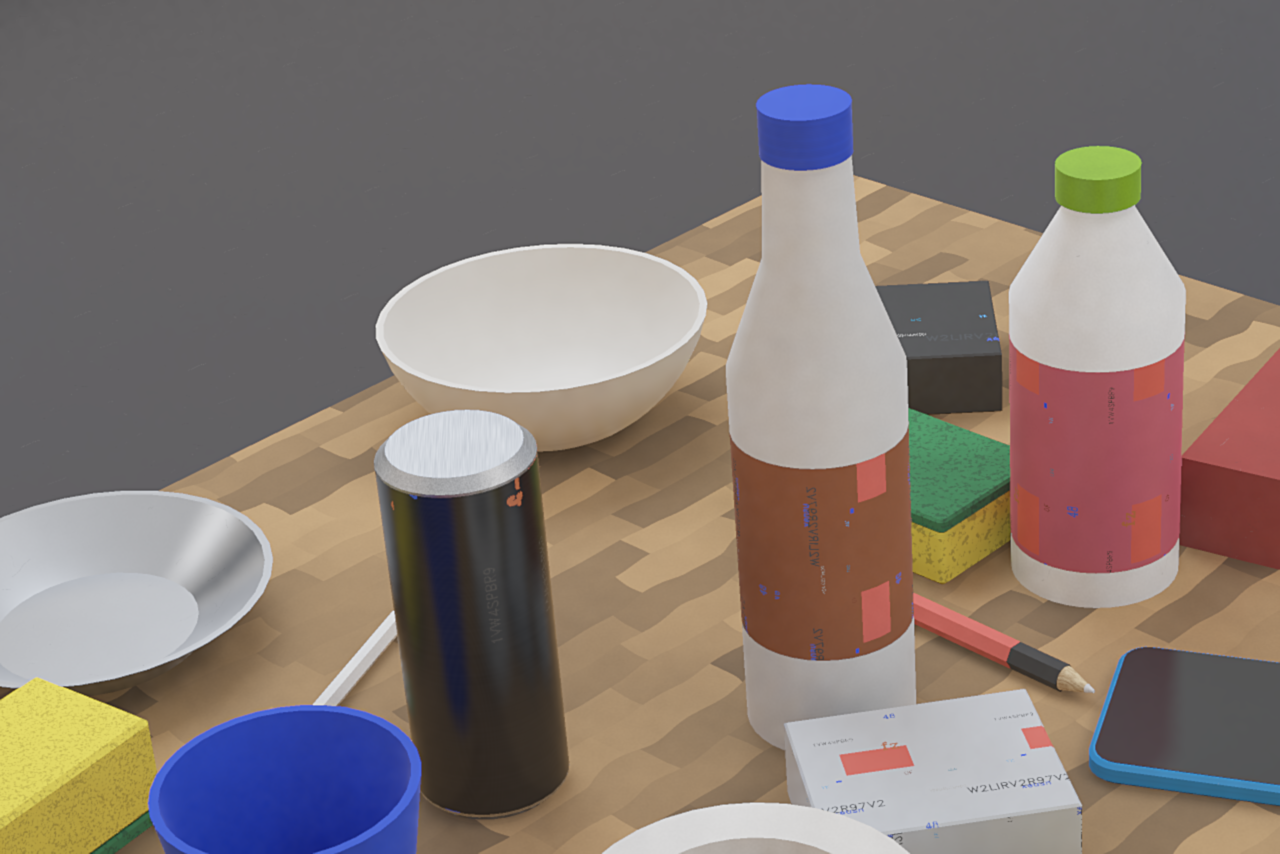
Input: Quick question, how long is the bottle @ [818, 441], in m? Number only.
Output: 0.219
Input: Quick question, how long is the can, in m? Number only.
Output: 0.140
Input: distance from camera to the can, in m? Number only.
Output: 0.881
